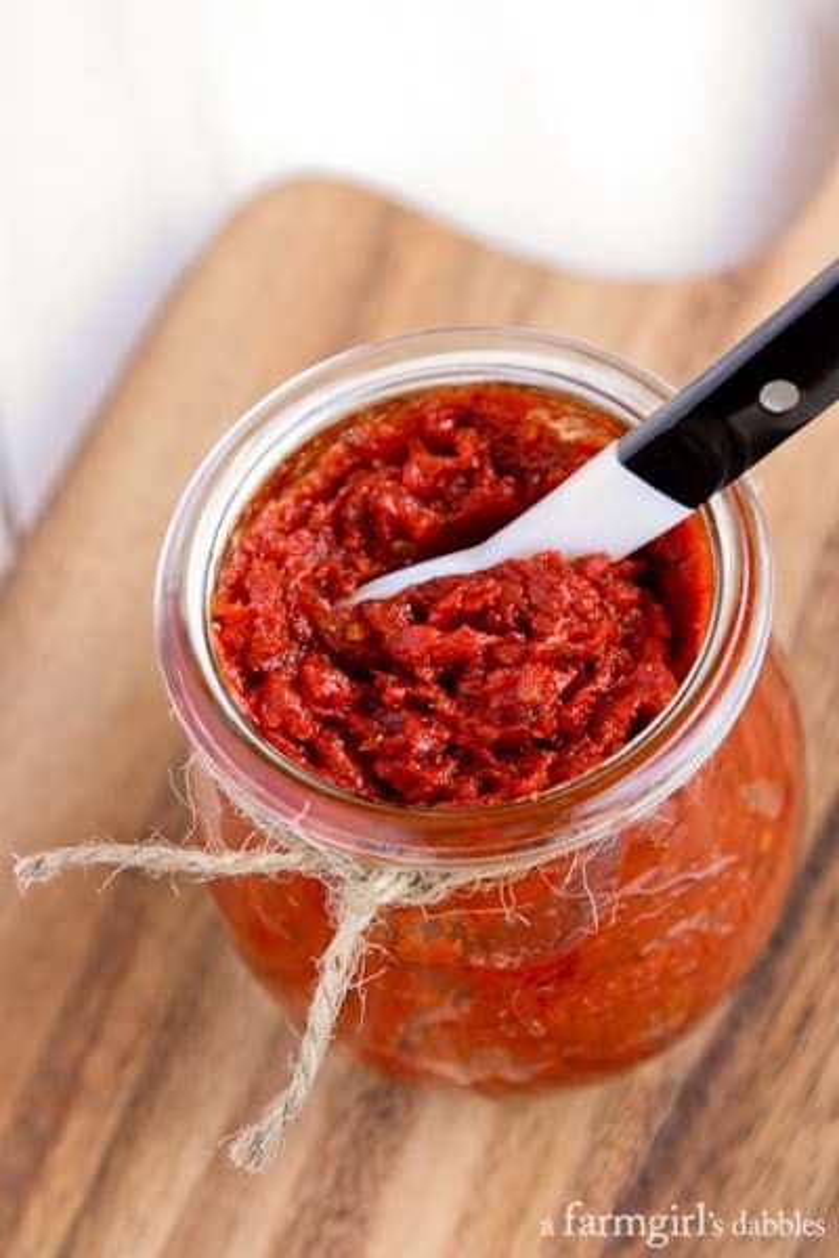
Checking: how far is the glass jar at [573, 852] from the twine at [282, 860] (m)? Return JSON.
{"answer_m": 0.033}
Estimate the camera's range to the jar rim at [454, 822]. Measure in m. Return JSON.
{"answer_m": 0.332}
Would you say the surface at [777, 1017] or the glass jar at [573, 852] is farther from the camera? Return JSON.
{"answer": "surface at [777, 1017]"}
